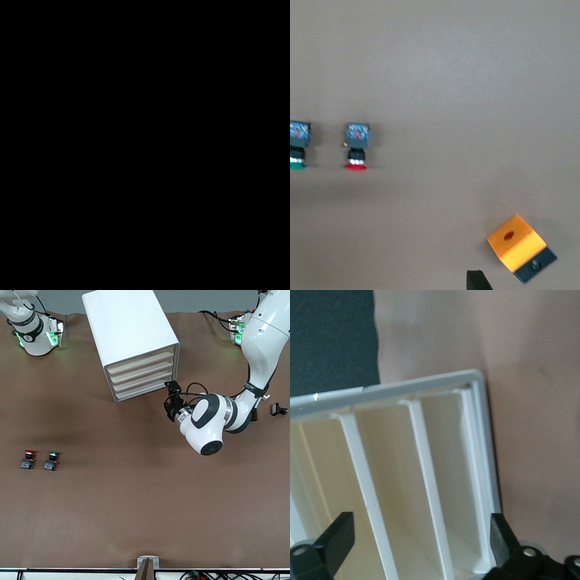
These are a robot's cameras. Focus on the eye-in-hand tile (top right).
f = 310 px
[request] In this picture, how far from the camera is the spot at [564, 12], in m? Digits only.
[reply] 0.524
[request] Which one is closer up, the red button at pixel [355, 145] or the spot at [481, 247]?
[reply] red button at pixel [355, 145]
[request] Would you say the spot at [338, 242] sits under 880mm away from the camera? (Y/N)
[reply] Y
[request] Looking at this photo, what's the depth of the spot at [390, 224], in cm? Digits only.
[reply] 54.7
